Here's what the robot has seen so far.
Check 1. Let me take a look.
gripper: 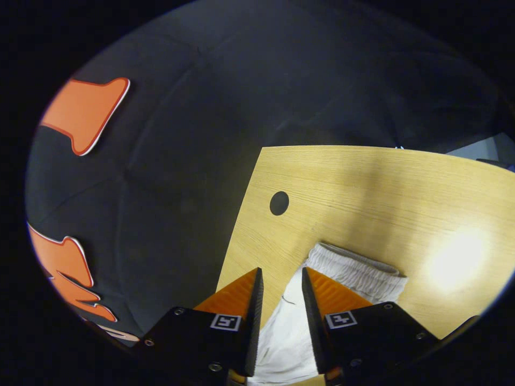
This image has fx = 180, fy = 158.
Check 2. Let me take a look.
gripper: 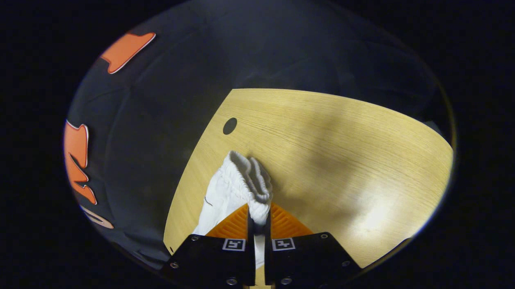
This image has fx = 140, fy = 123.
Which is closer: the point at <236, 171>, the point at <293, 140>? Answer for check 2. The point at <236, 171>.
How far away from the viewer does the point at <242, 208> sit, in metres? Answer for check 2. About 0.121 meters.
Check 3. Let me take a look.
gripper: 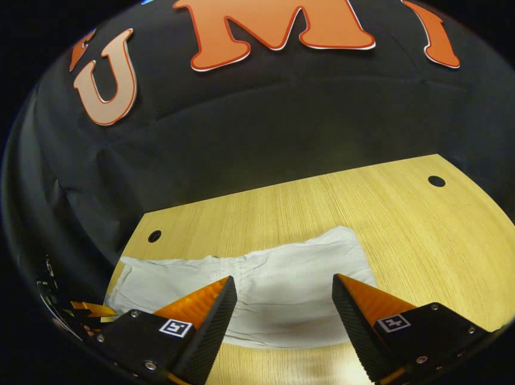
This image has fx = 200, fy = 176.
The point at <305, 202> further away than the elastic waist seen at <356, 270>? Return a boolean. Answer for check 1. True
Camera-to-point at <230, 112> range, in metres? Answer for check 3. About 0.368 meters.
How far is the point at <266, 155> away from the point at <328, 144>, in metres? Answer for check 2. About 0.105 meters.
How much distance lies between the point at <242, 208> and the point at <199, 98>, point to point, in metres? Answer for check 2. About 0.357 meters.
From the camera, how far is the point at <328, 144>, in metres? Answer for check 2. About 0.163 meters.
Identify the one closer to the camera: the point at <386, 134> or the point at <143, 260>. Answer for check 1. The point at <143, 260>.
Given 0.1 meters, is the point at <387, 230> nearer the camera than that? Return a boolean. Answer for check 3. False
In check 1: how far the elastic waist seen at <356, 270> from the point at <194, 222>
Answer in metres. About 0.316 meters.
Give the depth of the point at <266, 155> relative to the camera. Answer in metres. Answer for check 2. About 0.222 meters.
